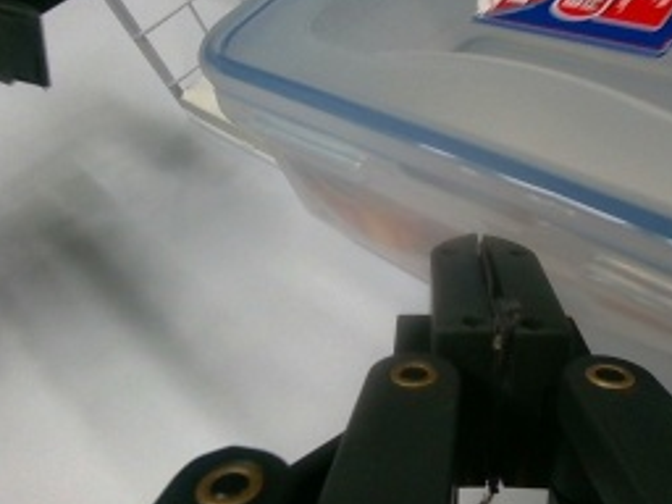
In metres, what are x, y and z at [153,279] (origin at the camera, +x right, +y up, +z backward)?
(-0.069, -0.011, -0.232)

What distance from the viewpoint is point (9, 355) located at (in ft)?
0.76

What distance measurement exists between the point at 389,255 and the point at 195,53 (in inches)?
8.00

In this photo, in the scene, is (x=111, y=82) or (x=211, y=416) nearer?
(x=211, y=416)

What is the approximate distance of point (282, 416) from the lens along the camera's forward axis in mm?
176

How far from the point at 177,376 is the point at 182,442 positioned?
0.079 feet

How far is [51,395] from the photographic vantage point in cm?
21.3

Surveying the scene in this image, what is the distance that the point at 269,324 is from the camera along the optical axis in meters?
0.20

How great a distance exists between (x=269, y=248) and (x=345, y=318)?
0.05m

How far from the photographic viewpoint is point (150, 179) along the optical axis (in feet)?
0.90

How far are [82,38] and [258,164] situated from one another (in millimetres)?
212

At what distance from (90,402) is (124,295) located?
0.144 ft

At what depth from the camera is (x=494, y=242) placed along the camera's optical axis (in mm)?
99

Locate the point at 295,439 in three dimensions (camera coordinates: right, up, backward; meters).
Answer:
(-0.011, -0.055, -0.170)

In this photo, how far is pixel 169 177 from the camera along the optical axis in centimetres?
27.1

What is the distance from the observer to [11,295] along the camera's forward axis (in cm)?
25.3

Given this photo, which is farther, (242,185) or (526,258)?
(242,185)

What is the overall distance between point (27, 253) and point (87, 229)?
0.03 meters

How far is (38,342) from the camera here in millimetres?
231

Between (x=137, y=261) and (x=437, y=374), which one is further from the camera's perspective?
(x=137, y=261)

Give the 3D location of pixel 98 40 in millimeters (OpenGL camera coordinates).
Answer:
(-147, 133, -386)

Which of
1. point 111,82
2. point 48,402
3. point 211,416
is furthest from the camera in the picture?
point 111,82

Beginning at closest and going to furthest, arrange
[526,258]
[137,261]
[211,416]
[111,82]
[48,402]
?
[526,258] < [211,416] < [48,402] < [137,261] < [111,82]
